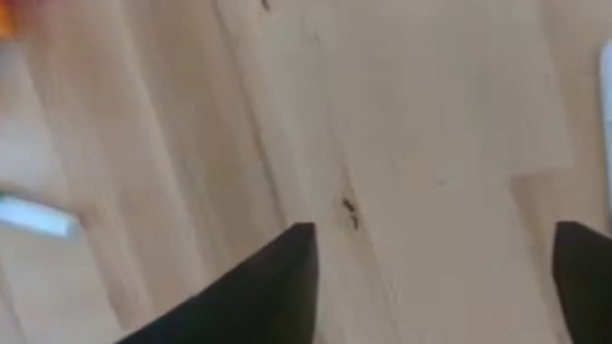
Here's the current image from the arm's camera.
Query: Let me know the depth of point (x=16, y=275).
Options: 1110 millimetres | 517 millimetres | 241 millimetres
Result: 241 millimetres
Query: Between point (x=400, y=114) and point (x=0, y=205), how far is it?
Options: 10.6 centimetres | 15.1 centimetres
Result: 15.1 centimetres
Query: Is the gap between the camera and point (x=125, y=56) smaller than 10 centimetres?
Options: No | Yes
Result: No
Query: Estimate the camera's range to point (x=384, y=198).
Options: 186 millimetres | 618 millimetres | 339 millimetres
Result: 186 millimetres
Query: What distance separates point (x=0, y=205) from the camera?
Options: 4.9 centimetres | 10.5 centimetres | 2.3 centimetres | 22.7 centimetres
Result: 22.7 centimetres
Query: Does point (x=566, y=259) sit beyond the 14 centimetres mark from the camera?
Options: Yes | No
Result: No
